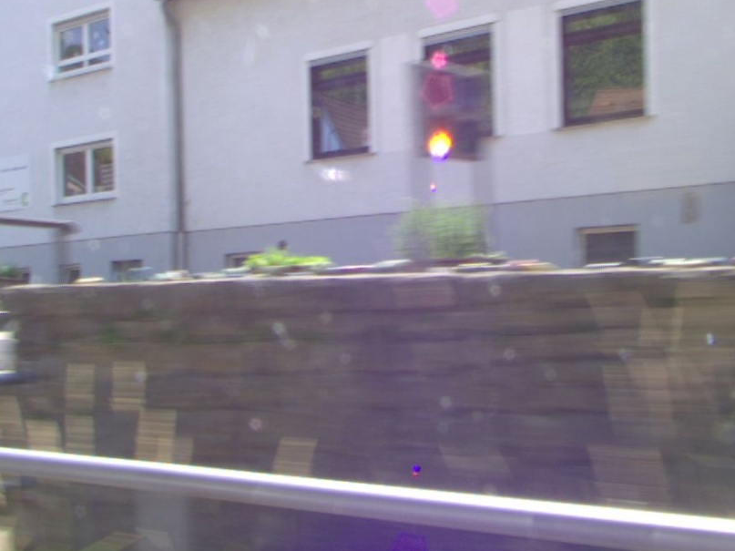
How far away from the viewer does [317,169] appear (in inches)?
663

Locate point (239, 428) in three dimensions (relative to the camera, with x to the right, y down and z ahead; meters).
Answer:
(-0.60, 0.70, 4.24)

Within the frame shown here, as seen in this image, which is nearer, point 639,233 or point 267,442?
point 267,442

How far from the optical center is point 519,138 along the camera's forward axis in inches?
569

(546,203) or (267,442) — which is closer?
(267,442)

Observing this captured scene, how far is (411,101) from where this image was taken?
4972 mm

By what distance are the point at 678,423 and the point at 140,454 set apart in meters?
2.50

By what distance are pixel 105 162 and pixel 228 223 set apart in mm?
5815

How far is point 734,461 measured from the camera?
3.74 metres

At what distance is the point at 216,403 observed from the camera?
4283mm

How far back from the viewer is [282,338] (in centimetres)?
420

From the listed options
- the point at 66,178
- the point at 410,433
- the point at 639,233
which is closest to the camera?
the point at 410,433

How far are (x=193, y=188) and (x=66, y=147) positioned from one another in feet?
12.5

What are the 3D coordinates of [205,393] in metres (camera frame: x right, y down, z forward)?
(-0.77, 0.54, 4.28)

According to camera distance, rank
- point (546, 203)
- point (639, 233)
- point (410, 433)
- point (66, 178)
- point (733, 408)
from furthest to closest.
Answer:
1. point (66, 178)
2. point (546, 203)
3. point (639, 233)
4. point (410, 433)
5. point (733, 408)

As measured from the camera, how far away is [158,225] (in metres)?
18.9

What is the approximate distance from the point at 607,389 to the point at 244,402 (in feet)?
5.51

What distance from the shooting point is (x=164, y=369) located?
433 cm

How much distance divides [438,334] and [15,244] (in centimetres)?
1951

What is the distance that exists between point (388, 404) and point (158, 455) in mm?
1146

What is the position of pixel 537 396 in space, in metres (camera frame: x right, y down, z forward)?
(0.77, 0.52, 3.95)

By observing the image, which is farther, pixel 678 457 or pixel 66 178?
pixel 66 178

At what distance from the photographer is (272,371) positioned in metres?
4.20
